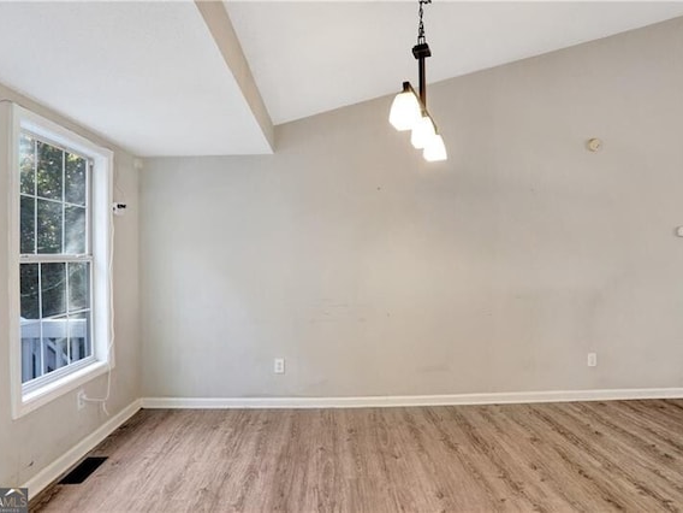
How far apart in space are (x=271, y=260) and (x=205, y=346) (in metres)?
0.99

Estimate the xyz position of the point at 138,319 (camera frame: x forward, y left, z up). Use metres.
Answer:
(3.51, 1.85, -0.58)

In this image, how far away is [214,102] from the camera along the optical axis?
91.2 inches

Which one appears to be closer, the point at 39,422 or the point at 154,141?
the point at 39,422

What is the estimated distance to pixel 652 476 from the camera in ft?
7.89

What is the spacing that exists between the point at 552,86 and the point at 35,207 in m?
4.29

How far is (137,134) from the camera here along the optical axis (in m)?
2.89

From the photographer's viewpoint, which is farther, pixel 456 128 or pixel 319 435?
pixel 456 128

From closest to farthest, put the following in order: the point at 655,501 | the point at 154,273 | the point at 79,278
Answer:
the point at 655,501, the point at 79,278, the point at 154,273

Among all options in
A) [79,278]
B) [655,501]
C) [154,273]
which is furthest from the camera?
[154,273]

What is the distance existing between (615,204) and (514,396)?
2.05 meters

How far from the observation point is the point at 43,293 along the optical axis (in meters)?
2.47

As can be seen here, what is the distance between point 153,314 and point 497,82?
3.85m

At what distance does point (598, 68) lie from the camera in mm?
3681

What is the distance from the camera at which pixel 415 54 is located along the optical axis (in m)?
1.87

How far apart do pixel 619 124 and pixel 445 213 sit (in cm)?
188

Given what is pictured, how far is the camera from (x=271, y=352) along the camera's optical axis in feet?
11.7

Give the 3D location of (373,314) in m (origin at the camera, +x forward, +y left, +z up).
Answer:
(3.59, -0.29, -0.54)

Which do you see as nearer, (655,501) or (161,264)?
(655,501)

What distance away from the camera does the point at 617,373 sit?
371 cm

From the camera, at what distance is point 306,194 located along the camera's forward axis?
356 cm

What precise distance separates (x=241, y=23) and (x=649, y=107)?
3.86 metres

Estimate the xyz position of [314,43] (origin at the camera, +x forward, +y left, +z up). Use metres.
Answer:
(2.41, 0.17, 1.32)
